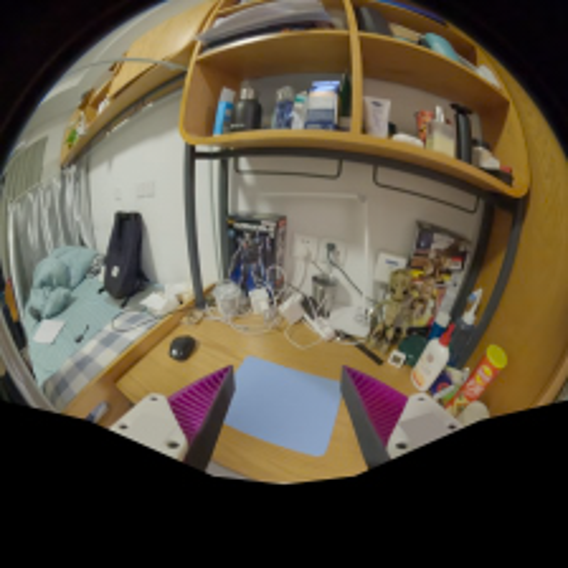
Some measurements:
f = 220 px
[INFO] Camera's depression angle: 29°
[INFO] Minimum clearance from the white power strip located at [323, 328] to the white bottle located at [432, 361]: 25.2 centimeters
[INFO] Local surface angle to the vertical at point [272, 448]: 90°
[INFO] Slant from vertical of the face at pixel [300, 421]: 89°
